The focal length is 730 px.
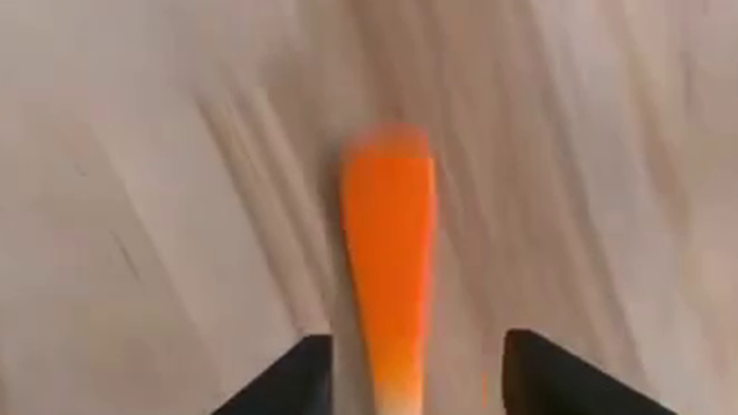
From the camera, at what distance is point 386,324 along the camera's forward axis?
0.134m

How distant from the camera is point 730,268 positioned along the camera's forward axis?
0.474 ft

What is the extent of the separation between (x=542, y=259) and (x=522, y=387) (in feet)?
0.165

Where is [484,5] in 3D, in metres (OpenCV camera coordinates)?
(0.020, -0.035, 0.129)

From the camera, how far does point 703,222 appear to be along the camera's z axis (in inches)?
5.59

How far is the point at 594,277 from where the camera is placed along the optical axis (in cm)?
14.0

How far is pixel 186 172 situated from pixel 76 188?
1.9cm

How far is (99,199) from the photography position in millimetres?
124

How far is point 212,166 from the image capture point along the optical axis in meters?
0.126

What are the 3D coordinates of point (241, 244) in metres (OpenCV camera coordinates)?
(-0.023, 0.007, 0.129)

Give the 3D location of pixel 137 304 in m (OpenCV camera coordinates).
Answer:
(-0.041, 0.017, 0.128)

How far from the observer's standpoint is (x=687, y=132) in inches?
5.45

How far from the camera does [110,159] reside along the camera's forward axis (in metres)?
0.123

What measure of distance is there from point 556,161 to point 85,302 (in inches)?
3.49

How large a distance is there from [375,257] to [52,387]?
0.063 m

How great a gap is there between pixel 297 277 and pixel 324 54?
40mm

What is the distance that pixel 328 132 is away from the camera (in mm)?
128

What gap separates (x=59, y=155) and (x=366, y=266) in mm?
56
